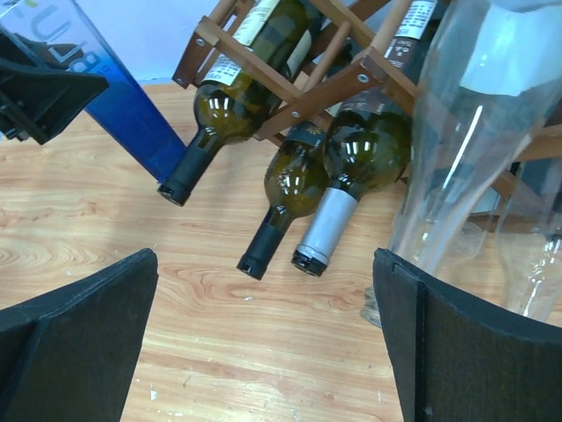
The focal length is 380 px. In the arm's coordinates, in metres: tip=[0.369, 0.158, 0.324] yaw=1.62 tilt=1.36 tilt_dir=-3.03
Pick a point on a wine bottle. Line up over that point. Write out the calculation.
Wine bottle: at (297, 178)
Where the gripper would land: (352, 352)
Offset right in the image ≈ -0.029 m
Offset up in the image ≈ 0.158 m
Image right, in the arm's axes = (cos(yaw), sin(yaw)) = (cos(1.62), sin(1.62)) = (-0.049, 0.999)
Image up, in the arm's axes = (-sin(yaw), cos(yaw)) = (-0.999, -0.049)
Move = offset right × image right + offset up × image up = -0.029 × (-0.049, 0.999) + 0.158 × (-0.999, -0.049) = (-0.156, -0.037) m
New position = tip + move = (0.369, 0.158) + (-0.156, -0.037) = (0.213, 0.121) m
Distance to move = √((-0.156)² + (-0.037)²) = 0.160 m
Already lined up (within 0.02 m)? 0.160 ≥ 0.02, so no
